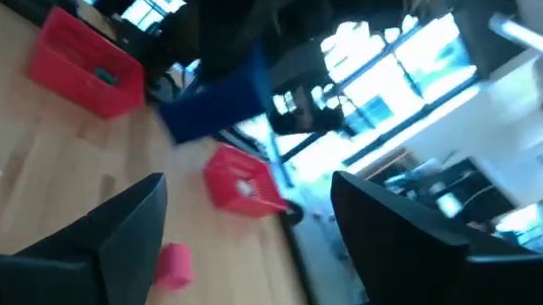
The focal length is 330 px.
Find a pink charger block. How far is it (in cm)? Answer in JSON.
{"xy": [174, 278], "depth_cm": 35.8}
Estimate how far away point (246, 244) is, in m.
0.553
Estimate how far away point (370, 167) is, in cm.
419.8
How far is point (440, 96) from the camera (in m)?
3.814
